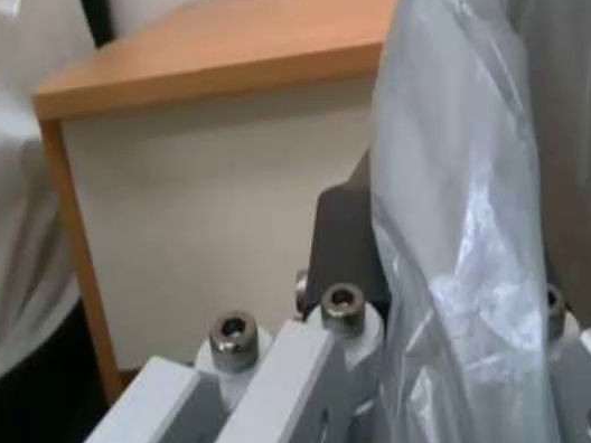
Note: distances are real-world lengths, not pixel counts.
Measured point to point, pixel column 15, row 355 and pixel column 85, row 88 are 18.0 cm apart.
Pixel column 156, row 93 and pixel column 81, row 228 are 10.8 cm apart.
The distance from the camera to pixel column 172, row 54 comes out to 36.7 cm.
The depth of pixel column 190, row 66 is 31.9 cm.
The segment joining pixel column 190, row 66 and pixel column 172, row 54 has a length of 5.5 cm.
